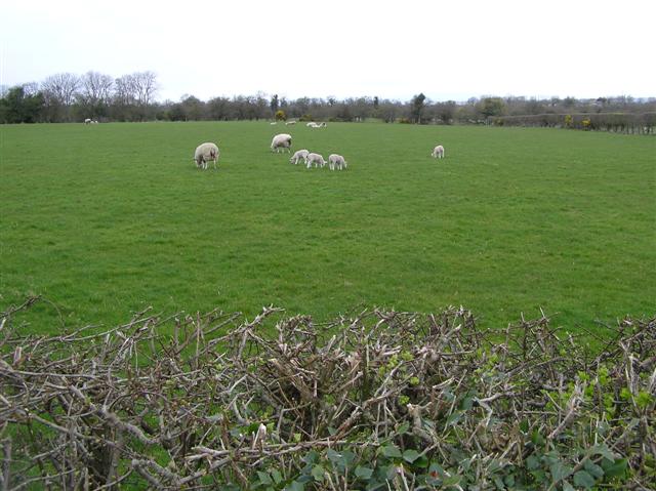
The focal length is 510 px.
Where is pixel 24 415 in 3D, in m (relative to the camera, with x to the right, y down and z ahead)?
(-1.31, 0.74, 2.21)

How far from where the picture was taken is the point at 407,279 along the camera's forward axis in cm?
1067

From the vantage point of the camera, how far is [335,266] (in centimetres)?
1148

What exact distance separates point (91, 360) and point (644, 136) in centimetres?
6816

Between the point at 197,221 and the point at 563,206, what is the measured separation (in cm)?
1251

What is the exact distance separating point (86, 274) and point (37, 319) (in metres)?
2.51

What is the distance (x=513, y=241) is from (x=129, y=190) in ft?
47.1

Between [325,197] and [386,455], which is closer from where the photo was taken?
[386,455]

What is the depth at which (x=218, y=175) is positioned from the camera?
2336 centimetres

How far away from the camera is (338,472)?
2.08 meters

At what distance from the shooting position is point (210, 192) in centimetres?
1950

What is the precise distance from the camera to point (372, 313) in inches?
144

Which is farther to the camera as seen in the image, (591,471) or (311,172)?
(311,172)

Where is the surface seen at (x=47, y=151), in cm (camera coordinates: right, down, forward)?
(-1835, -617, 3350)

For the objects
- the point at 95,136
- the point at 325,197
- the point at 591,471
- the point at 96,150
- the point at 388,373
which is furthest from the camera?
the point at 95,136

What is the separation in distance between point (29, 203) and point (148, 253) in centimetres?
806

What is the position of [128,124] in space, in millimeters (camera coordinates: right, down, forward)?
(-28777, -17459, 73875)

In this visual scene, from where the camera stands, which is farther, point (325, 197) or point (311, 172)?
point (311, 172)

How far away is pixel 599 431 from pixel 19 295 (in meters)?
9.75

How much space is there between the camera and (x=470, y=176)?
962 inches

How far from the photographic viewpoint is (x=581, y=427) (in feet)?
7.18

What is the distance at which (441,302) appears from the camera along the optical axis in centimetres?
938

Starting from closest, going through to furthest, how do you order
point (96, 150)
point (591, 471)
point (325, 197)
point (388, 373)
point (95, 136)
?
point (591, 471) < point (388, 373) < point (325, 197) < point (96, 150) < point (95, 136)
